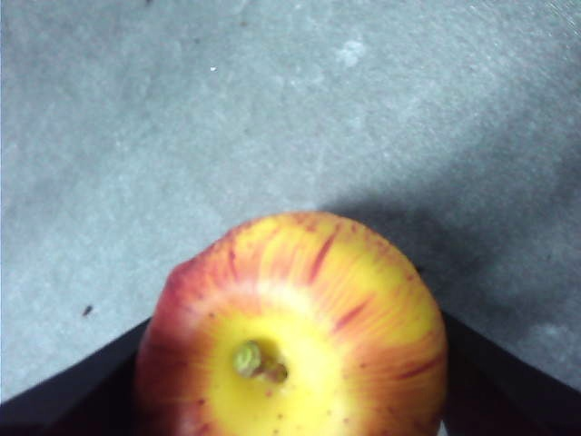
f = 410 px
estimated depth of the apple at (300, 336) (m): 0.074
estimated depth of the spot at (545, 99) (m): 0.125
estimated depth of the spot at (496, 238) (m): 0.125
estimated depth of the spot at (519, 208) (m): 0.124
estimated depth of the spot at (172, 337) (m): 0.078
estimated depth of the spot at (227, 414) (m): 0.074
